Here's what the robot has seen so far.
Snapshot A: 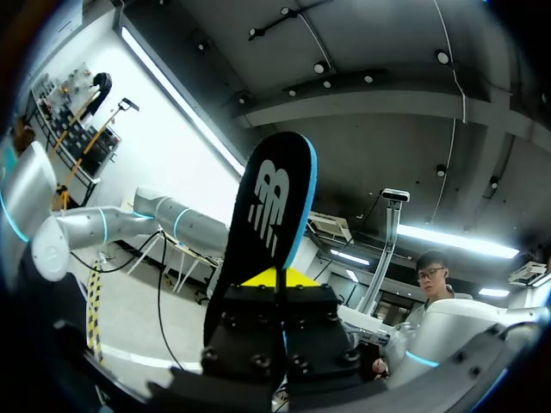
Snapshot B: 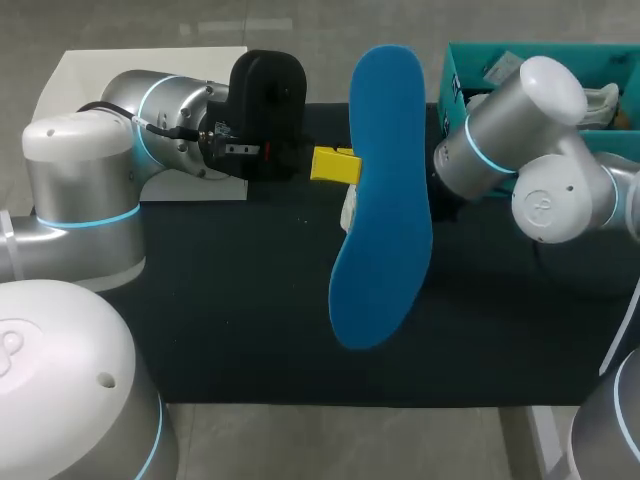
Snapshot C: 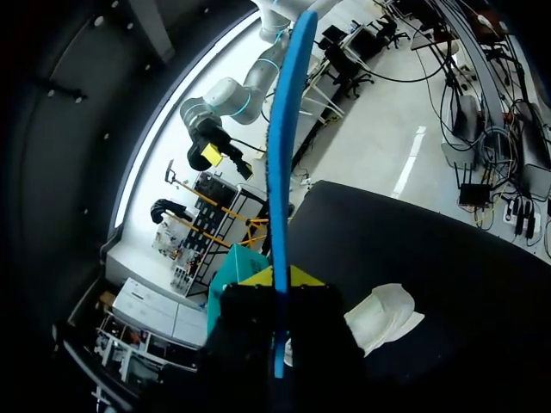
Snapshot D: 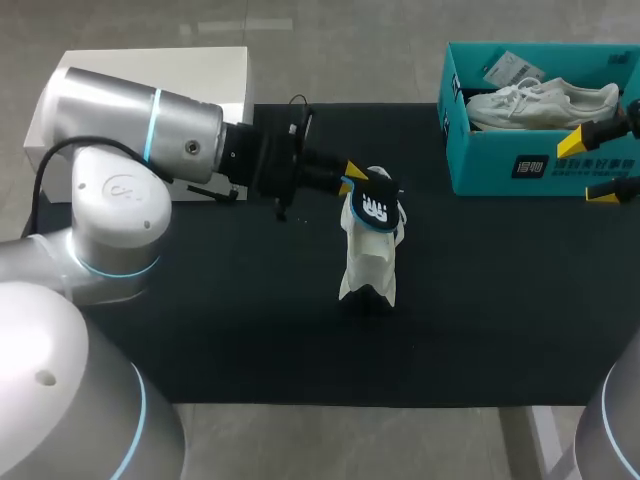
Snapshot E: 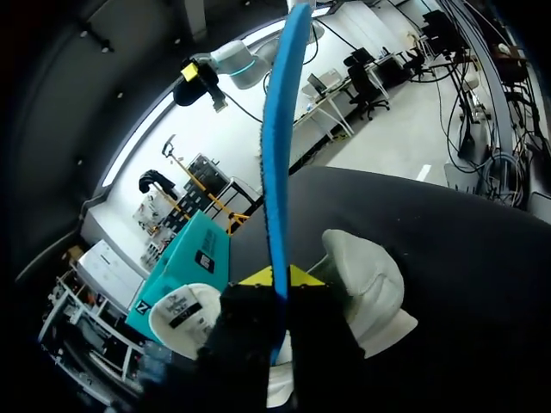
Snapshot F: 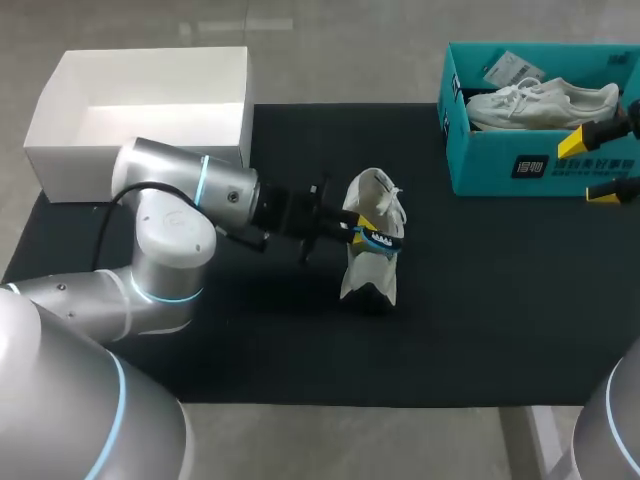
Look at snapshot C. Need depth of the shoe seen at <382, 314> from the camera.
It's about 0.18 meters away.
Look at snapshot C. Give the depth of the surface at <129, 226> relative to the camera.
I'd say 2.62 meters.
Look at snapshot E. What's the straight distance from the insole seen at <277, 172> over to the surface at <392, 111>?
It's about 3.20 meters.
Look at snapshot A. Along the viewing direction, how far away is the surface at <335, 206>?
Somewhere near 4.30 meters.
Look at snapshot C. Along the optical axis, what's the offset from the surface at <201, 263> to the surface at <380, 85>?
That's about -0.81 meters.
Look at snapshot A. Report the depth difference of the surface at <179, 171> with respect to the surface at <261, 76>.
It's 0.53 meters farther away.
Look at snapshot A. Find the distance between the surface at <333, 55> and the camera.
Estimated at 1.43 meters.
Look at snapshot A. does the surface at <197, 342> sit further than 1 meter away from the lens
Yep
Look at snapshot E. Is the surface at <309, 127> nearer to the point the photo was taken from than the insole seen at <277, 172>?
Nope
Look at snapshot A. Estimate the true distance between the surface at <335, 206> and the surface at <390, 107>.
My estimate is 3.18 meters.
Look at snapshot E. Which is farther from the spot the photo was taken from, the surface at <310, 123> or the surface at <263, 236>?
It's the surface at <310, 123>.
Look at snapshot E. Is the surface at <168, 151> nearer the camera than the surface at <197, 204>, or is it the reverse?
The surface at <168, 151>, by the look of it.
